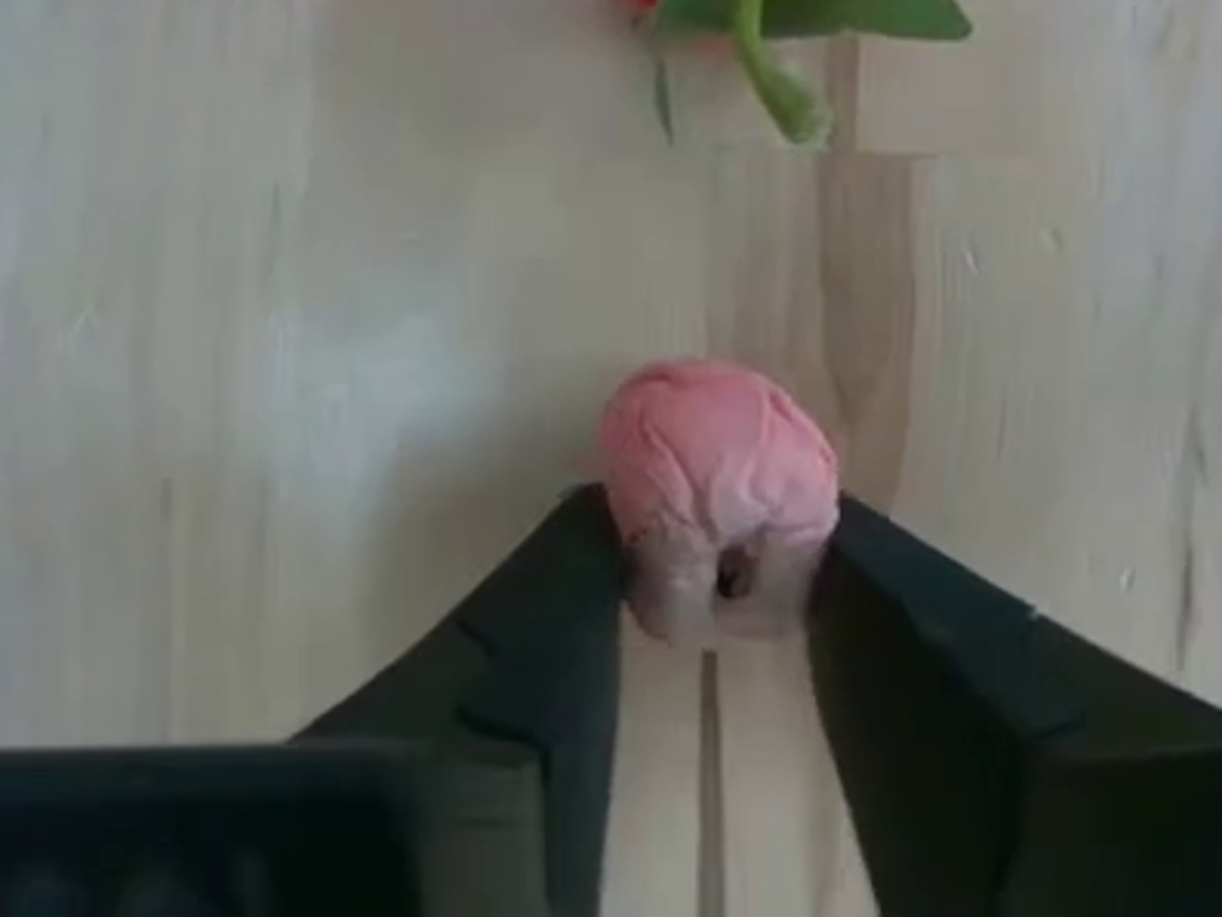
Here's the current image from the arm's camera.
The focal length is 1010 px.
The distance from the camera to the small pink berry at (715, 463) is 9.1 cm.
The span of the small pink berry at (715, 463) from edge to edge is 2.1 cm.
